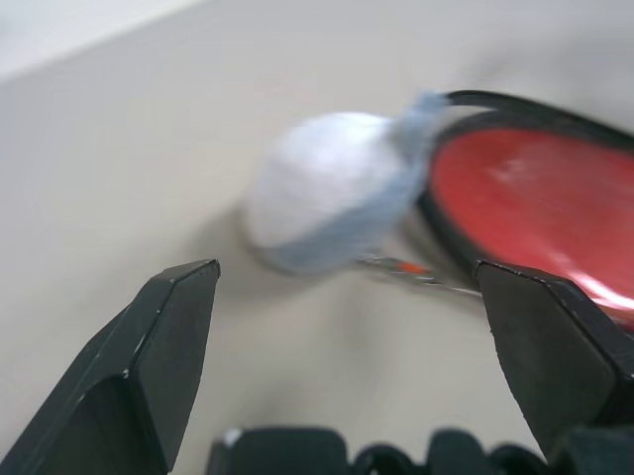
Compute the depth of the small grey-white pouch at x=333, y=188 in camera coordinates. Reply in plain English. The distance between the lens and the small grey-white pouch at x=333, y=188 is 0.149 metres.
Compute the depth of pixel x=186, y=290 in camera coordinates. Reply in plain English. The distance between the lens and pixel x=186, y=290 is 0.080 metres.
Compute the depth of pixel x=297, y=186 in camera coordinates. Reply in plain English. The distance between the lens and pixel x=297, y=186 is 0.151 metres.
